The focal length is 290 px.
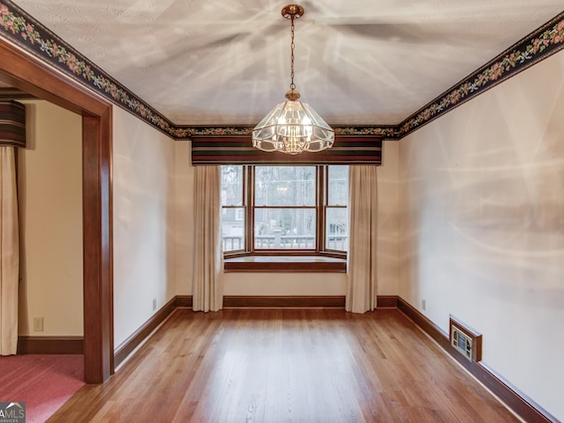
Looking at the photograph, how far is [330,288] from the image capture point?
410 centimetres

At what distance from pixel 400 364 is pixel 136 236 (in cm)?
282

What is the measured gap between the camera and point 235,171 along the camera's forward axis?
14.2 ft

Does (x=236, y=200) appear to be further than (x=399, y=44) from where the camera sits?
Yes

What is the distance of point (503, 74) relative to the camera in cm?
214

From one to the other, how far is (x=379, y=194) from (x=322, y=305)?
174 cm

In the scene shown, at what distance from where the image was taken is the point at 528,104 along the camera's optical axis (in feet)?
6.39

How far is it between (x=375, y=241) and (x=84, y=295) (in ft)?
10.8

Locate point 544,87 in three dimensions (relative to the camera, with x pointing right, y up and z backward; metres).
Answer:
(1.63, 0.77, -1.83)

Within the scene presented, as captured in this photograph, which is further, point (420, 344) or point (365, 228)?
point (365, 228)

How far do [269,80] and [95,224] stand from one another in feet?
6.17

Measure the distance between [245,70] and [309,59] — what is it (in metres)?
0.52

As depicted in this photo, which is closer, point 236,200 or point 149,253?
point 149,253

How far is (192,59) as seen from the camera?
2.16 meters

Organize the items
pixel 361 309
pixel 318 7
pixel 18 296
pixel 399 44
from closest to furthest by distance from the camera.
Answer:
pixel 318 7, pixel 399 44, pixel 18 296, pixel 361 309

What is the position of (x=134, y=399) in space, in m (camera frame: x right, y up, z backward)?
(-1.10, -1.41, -2.18)

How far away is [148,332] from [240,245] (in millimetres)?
1673

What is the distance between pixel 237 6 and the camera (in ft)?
5.21

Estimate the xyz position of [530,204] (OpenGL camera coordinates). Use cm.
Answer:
(163, 5, -193)

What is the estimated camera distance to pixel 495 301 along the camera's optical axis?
87.8 inches

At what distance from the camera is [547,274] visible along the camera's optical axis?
5.92 ft

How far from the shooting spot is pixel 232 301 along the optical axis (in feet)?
13.4

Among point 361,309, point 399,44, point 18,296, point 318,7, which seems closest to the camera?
point 318,7
